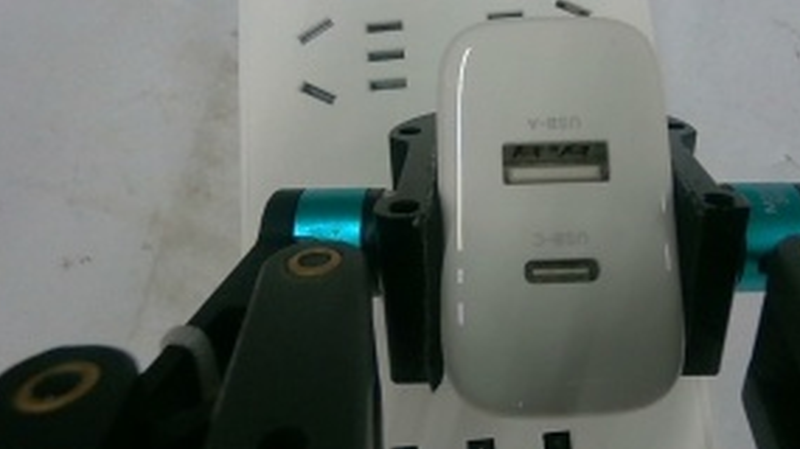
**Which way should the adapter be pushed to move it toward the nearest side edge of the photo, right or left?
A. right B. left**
A.

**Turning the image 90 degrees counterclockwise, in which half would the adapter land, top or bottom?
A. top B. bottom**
A.

